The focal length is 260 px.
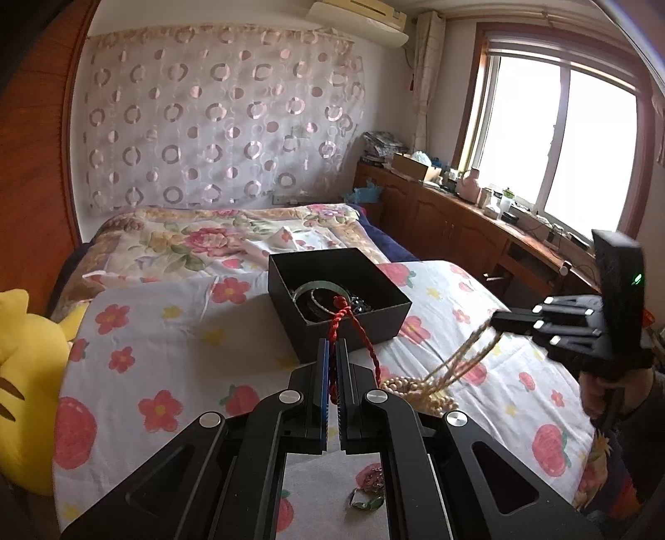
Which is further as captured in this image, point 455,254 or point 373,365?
point 455,254

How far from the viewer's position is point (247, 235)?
106.4 centimetres

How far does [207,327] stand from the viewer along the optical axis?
10.35 inches

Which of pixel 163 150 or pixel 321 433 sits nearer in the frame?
pixel 321 433

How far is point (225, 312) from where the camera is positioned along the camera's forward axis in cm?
28.8

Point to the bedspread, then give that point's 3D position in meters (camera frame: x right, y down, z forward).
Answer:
[166, 341], at (-0.180, 0.064, 0.231)

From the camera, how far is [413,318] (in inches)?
13.51

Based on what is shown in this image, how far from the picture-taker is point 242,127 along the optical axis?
5.140ft

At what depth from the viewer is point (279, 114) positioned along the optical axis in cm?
162.4

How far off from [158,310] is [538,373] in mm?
540

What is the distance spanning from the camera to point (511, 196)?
1.311 m

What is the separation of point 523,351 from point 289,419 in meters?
0.407

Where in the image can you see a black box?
(366,324)

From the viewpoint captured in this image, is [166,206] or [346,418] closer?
[346,418]

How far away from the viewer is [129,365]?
19.2 cm

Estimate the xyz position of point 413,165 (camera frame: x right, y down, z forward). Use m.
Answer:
(0.595, -0.859, 1.674)

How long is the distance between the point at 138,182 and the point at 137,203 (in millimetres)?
172

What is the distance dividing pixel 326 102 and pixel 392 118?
0.715 m

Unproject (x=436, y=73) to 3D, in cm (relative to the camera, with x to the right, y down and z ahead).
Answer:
(89.6, -180.1, 151.3)
